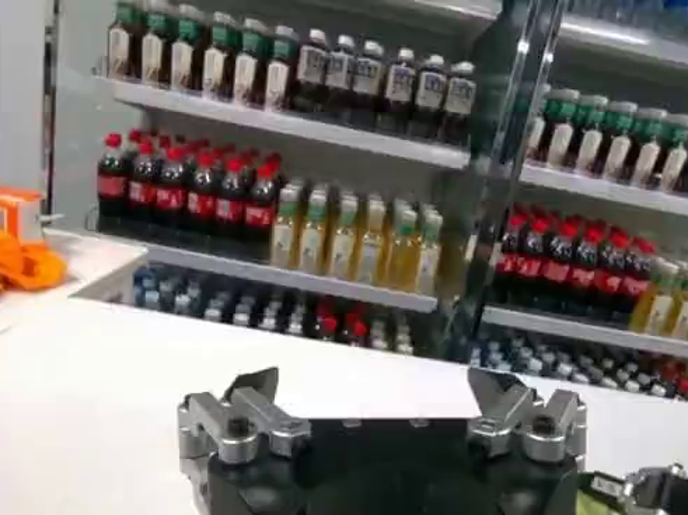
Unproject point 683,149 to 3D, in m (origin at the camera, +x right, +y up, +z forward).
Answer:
(0.847, 0.271, 1.139)

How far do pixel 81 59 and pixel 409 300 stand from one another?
1.19 metres

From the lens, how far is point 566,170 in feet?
3.80

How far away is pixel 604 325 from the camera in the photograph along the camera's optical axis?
1198mm

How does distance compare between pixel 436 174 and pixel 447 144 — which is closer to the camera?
pixel 447 144

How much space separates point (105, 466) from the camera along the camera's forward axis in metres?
0.35

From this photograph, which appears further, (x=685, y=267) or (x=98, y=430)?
(x=685, y=267)

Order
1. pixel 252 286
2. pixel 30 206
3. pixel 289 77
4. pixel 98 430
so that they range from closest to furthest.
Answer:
pixel 98 430 → pixel 30 206 → pixel 289 77 → pixel 252 286

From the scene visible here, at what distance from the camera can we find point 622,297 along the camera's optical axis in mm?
1200

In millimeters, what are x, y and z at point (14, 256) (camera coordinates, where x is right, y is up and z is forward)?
(-453, 1, 636)

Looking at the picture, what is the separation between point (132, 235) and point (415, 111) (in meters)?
0.76

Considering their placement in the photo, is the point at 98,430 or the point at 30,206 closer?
the point at 98,430

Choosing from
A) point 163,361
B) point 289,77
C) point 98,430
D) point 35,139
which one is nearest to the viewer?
point 98,430

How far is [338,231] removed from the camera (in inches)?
45.36

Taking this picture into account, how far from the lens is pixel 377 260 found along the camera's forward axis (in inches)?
45.78

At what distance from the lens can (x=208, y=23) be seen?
3.551 feet

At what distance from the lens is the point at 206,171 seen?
1121 mm

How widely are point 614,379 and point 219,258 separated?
113.5 cm

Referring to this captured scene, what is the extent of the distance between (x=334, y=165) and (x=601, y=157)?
2.377 feet

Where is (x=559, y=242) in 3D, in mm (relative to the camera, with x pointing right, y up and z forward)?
(553, 37, 1177)

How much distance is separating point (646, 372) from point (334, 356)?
1.18 metres

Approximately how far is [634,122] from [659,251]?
0.42m

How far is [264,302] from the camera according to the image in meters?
1.33
